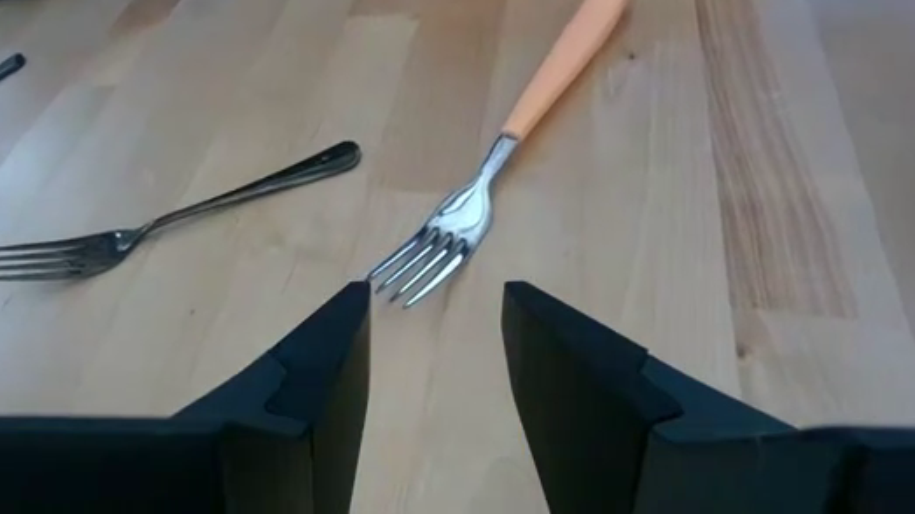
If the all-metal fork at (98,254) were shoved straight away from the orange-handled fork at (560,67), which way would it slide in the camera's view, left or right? left
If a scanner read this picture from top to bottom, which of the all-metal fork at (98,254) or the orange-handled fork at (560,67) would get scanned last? the all-metal fork
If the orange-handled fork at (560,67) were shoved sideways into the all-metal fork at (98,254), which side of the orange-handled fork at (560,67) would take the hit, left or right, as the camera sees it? left
